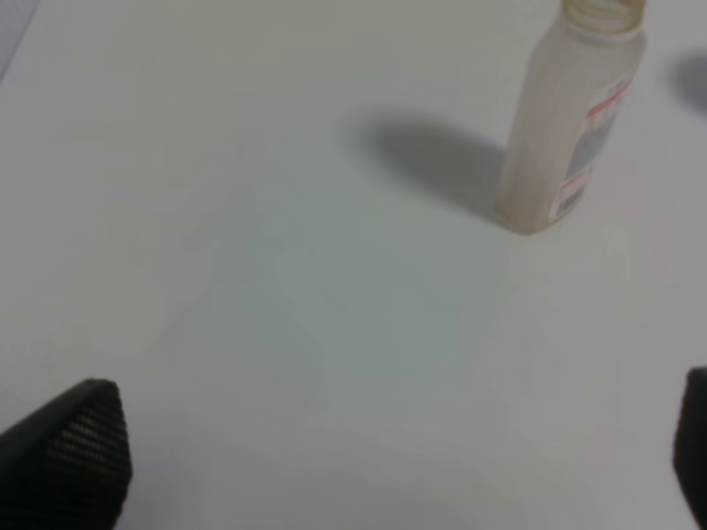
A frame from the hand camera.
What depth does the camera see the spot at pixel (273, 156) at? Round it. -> about 46 centimeters
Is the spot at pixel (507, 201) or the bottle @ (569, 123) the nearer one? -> the bottle @ (569, 123)
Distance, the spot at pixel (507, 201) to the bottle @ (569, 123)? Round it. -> about 8 centimeters
